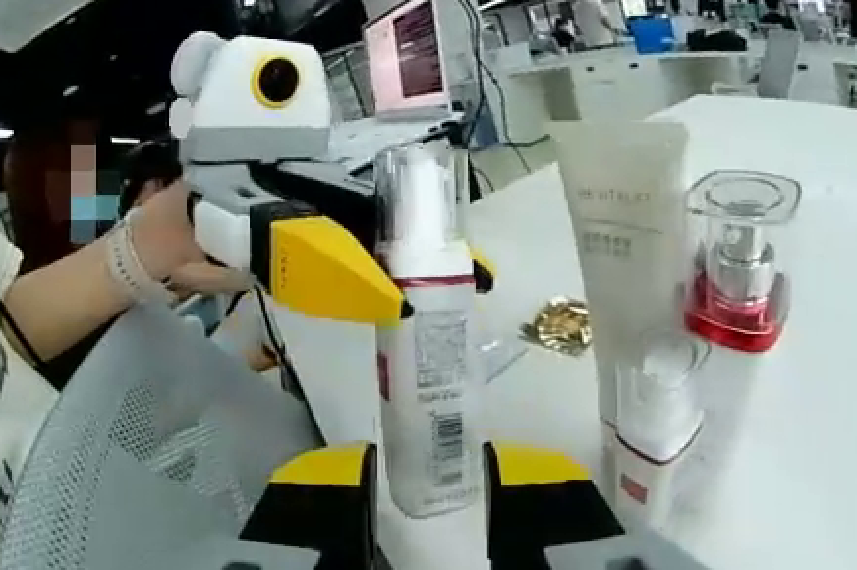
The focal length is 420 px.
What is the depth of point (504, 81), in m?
3.489
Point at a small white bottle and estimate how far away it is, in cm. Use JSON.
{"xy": [427, 352], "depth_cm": 11.8}
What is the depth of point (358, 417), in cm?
31.4
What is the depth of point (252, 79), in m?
0.172
